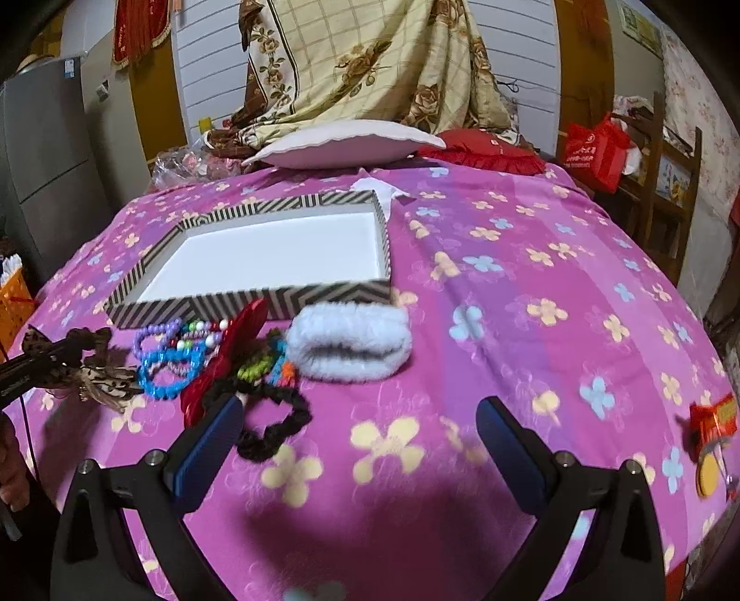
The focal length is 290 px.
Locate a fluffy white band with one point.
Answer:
[352,347]

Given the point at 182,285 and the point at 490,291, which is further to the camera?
the point at 182,285

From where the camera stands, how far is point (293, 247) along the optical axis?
341 millimetres

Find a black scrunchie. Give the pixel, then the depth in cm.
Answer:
[278, 426], 16.3 cm

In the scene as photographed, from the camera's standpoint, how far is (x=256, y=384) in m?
0.190

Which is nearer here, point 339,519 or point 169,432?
point 339,519

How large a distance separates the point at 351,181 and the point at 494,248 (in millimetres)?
346

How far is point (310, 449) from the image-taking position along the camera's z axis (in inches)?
6.30

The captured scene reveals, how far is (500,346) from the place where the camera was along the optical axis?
191mm

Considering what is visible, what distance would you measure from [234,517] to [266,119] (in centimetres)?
119.4

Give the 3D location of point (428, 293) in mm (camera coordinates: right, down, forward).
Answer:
(67, -21, 260)

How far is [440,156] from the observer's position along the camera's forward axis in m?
0.645

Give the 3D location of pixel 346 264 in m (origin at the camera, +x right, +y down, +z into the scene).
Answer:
(-0.012, -0.056, 0.304)

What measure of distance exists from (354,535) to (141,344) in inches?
10.77

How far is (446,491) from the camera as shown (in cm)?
13.3

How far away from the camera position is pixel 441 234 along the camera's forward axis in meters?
0.348

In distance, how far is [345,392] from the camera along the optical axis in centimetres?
19.0

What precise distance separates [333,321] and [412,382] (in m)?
0.070

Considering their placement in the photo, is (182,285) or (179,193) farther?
(179,193)
